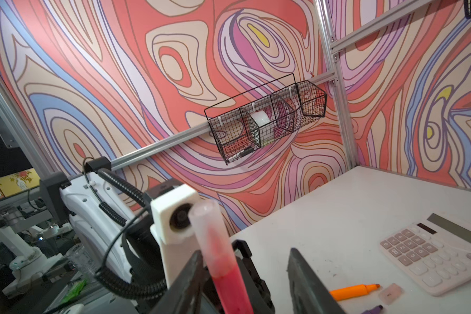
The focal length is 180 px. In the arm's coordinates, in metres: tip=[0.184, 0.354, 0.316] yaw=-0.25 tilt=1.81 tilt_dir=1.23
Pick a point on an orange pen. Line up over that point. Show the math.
Orange pen: pixel (359, 290)
Where the gripper would land: (240, 258)
Offset right in the image ≈ 0.131 m
Offset up in the image ≈ 0.187 m (as if seen from straight overhead; perspective puts the point's pixel below the landing spot)
Image right, in the arm's axes = (cos(yaw), sin(yaw)) = (cos(-0.25), sin(-0.25)) = (0.969, -0.247)
Image up, in the arm's axes = (-sin(yaw), cos(yaw)) = (0.247, 0.969)
Move = offset right × image right + offset up × image up = 0.131 × (0.969, -0.247) + 0.187 × (0.247, 0.969) = (0.173, 0.149) m
Goal = tip + move = (0.184, 0.354) + (0.173, 0.149) = (0.357, 0.503) m
Length of the move = √(0.173² + 0.149²) = 0.228 m
Lined up already (within 0.02 m)? 0.228 ≥ 0.02, so no
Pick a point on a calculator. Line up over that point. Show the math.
Calculator: pixel (445, 252)
Where the gripper would land: (240, 258)
Offset right in the image ≈ 0.297 m
Offset up in the image ≈ 0.194 m
Image right, in the arm's axes = (cos(yaw), sin(yaw)) = (cos(-0.25), sin(-0.25)) = (0.969, -0.247)
Image up, in the arm's axes = (-sin(yaw), cos(yaw)) = (0.247, 0.969)
Move = offset right × image right + offset up × image up = 0.297 × (0.969, -0.247) + 0.194 × (0.247, 0.969) = (0.336, 0.115) m
Goal = tip + move = (0.184, 0.354) + (0.336, 0.115) = (0.520, 0.469) m
Length of the move = √(0.336² + 0.115²) = 0.355 m
Lined up already (within 0.02 m)? 0.355 ≥ 0.02, so no
